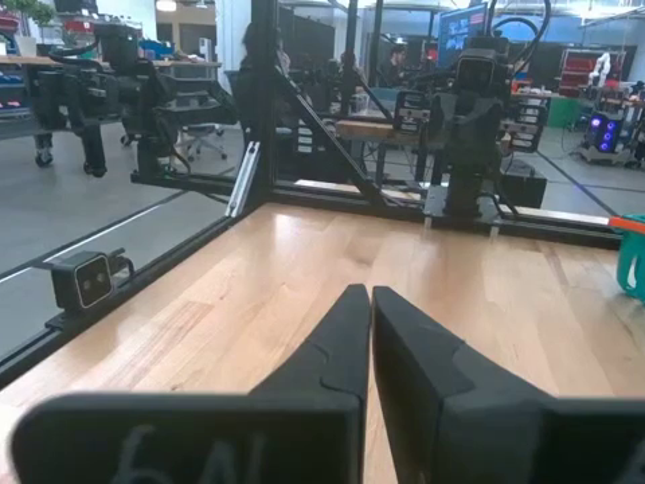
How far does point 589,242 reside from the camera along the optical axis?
2.303ft

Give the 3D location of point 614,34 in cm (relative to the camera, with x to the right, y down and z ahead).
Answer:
(309.0, -219.4, 457.5)

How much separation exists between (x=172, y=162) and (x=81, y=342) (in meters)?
0.60

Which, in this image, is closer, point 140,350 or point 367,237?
point 140,350

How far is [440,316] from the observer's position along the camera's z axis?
1.536 ft

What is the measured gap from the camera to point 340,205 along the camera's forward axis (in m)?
0.79

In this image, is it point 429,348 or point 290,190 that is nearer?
point 429,348

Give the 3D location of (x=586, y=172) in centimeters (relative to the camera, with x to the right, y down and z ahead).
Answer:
(270.3, -70.8, 444.7)

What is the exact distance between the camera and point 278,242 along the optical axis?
644 millimetres

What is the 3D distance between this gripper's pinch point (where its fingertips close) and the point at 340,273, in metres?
0.45

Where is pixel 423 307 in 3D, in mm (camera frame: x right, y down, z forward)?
(113, 73, 489)

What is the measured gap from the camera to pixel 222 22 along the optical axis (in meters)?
4.28

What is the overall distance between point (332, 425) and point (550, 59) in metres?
5.81

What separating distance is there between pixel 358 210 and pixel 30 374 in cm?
55.5

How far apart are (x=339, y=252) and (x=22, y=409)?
406 millimetres

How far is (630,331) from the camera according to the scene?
46.0cm

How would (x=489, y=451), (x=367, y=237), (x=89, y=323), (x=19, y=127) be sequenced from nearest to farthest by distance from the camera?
1. (x=489, y=451)
2. (x=89, y=323)
3. (x=367, y=237)
4. (x=19, y=127)

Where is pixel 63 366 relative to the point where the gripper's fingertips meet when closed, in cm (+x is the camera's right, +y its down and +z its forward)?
(-22.5, 8.4, 25.1)

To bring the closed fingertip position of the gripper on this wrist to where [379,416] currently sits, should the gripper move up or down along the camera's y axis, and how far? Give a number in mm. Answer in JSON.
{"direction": "down", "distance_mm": 112}

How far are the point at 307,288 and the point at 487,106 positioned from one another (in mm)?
316

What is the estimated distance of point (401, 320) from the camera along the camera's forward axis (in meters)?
0.09

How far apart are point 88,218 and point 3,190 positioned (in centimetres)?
111.9

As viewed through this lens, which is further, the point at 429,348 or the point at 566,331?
the point at 566,331

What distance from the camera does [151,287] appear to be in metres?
0.50

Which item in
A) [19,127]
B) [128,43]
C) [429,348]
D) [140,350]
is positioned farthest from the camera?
[19,127]

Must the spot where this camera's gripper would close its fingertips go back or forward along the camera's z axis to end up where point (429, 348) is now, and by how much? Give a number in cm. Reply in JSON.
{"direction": "back", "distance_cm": 3.6}

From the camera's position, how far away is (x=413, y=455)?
7.2 cm
